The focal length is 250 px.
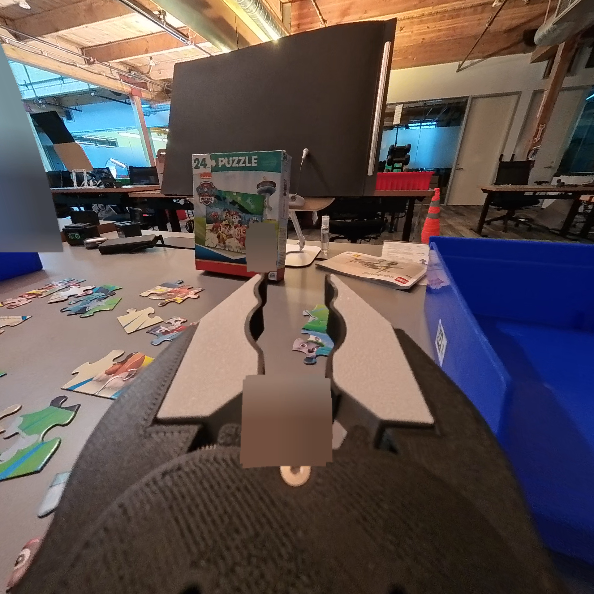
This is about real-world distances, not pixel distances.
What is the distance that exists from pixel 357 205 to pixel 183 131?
5.243 ft

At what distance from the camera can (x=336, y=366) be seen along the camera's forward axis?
0.077 m

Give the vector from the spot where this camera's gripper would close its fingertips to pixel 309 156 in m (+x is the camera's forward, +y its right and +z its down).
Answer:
(0.304, 0.022, -0.244)

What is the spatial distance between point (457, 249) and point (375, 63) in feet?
1.145

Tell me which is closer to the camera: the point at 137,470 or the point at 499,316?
the point at 137,470

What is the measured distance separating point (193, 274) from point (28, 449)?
35.4cm

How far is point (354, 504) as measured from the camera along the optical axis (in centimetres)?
4.5

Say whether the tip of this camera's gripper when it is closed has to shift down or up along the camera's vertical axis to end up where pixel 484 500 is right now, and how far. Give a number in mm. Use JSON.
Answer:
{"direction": "down", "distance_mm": 54}

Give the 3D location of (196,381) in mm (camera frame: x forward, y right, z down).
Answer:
(72, -29, 24)

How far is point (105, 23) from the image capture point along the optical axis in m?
4.202

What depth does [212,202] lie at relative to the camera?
45.8 cm

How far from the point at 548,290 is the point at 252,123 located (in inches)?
21.59

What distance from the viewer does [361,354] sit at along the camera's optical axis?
0.266ft

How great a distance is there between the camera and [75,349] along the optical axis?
29.2cm

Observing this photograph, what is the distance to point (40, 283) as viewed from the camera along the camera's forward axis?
47.3 centimetres

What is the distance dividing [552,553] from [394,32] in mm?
632

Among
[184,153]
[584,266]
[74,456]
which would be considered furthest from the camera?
[184,153]

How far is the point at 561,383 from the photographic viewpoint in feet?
0.763

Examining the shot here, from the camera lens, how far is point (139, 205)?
2.428m

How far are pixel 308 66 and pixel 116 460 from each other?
602mm

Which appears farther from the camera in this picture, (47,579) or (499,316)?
(499,316)

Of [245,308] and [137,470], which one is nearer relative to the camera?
[137,470]

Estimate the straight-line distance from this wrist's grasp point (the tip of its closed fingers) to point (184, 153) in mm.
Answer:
545

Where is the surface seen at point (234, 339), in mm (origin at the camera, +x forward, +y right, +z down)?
(86, -22, 15)

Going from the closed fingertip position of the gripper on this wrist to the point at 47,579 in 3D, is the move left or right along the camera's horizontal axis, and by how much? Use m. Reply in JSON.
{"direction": "left", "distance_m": 0.040}

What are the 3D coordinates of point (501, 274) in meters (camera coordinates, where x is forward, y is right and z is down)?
(0.320, 0.262, -0.029)

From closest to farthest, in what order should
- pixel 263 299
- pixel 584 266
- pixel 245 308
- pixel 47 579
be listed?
1. pixel 47 579
2. pixel 245 308
3. pixel 263 299
4. pixel 584 266
